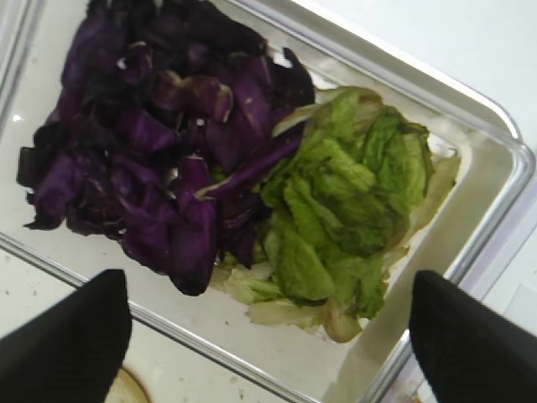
(1) My fingers vs the tray located at (303, 367): how far apart, left to right?
Solution: 1.8 cm right
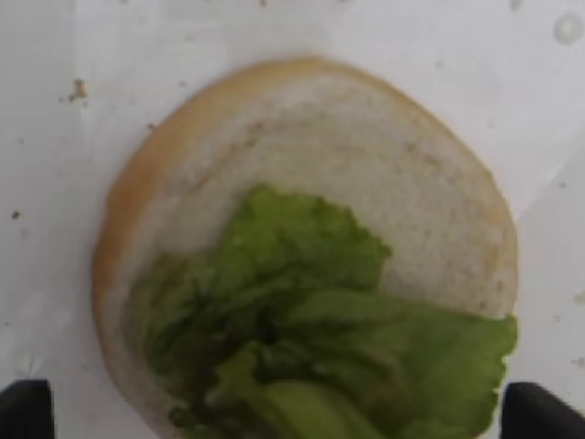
(2) My fingers vs the lettuce located at (305, 375): how far apart, left to right?
Solution: 0.5 cm right
